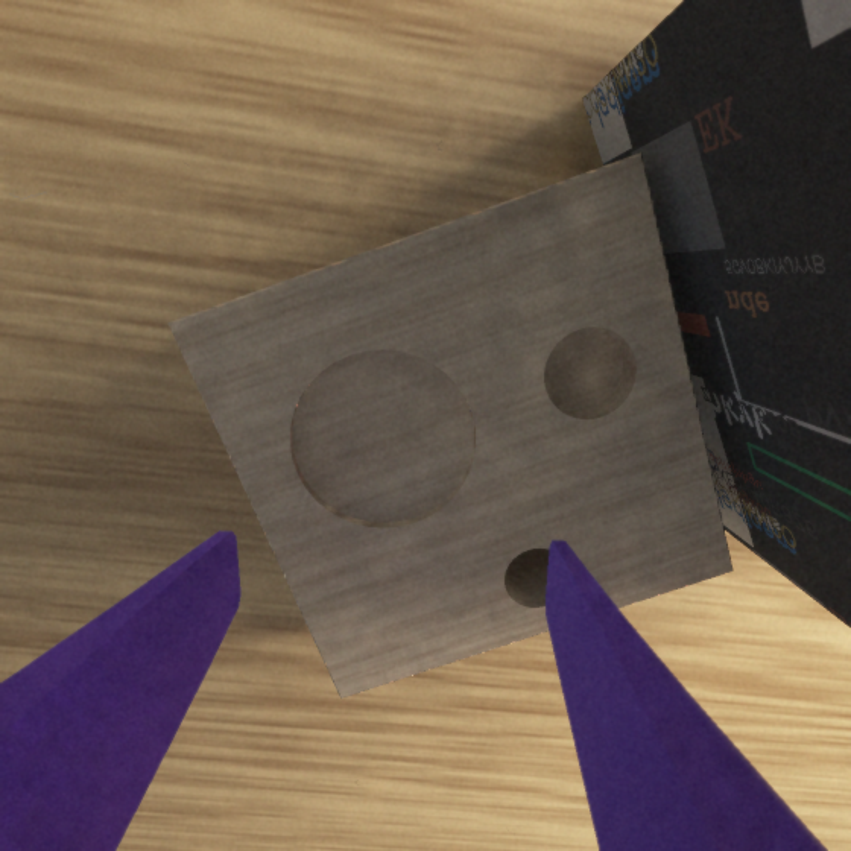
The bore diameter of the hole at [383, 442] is 4.3 centimeters.
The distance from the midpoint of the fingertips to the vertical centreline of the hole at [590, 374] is 5.9 centimeters.
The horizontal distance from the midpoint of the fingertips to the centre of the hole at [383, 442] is 2.2 centimeters.
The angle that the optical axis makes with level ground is 75°.
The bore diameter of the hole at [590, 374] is 2.1 centimeters.
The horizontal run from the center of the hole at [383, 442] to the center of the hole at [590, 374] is 5.0 centimeters.
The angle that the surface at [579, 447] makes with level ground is 0°.
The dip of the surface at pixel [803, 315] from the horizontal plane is 90°.
